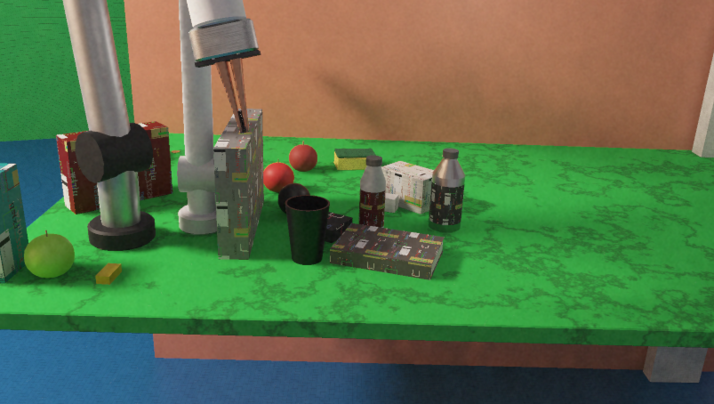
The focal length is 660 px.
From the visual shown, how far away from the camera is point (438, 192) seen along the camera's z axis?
1.251 m

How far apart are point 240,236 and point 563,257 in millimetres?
576

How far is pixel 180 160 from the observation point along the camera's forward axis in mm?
1196

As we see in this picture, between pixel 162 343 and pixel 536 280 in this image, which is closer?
pixel 536 280

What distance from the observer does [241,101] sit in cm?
89.7

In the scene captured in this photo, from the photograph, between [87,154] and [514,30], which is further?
[514,30]

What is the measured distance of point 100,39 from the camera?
3.494ft

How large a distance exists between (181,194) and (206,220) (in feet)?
0.773

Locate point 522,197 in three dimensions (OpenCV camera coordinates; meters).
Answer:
(0.373, -0.011, 1.476)

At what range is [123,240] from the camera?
1.139 metres

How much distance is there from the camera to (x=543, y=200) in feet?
4.787

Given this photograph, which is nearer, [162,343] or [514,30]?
[514,30]

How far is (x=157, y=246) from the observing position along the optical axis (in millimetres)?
1168

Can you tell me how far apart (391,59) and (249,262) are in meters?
0.886

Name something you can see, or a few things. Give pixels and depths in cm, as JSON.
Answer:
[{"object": "block", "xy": [391, 202], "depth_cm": 135.1}, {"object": "sponge", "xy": [351, 158], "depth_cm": 160.1}, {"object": "box", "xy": [409, 185], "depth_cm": 135.6}, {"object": "book", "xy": [388, 251], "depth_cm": 111.9}]

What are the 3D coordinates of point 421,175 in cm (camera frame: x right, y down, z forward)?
(13.2, -5.4, 135.6)

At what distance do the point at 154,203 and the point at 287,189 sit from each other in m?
0.293

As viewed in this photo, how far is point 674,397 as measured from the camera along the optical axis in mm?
2036
